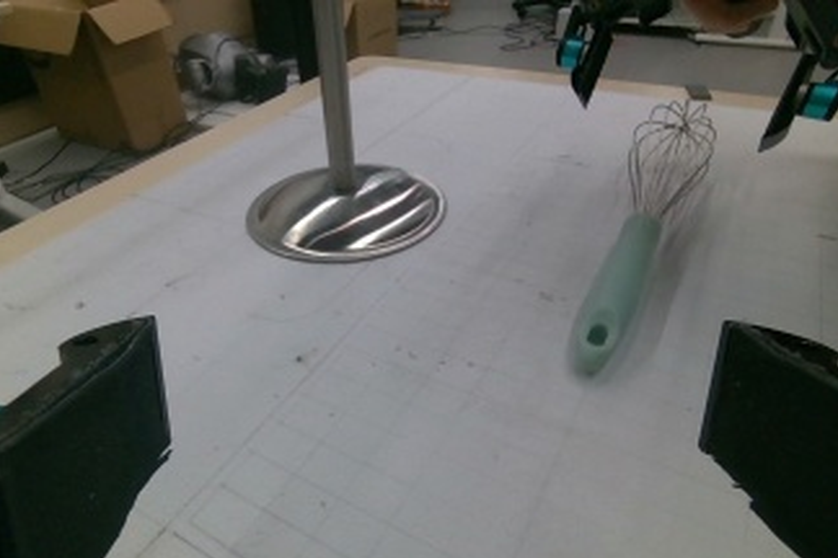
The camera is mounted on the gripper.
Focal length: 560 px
Query: If the camera faces along -z, as in OpenGL, which would have the larger z coordinate, the mint-green handle at (x=611, y=300) or the whisk at (x=676, y=135)?
Result: The mint-green handle
Query: Moving at the same steady speed straight from the camera, which could the gripper reach first, the whisk at (x=676, y=135) or the mint-green handle at (x=611, y=300)?
Result: The mint-green handle
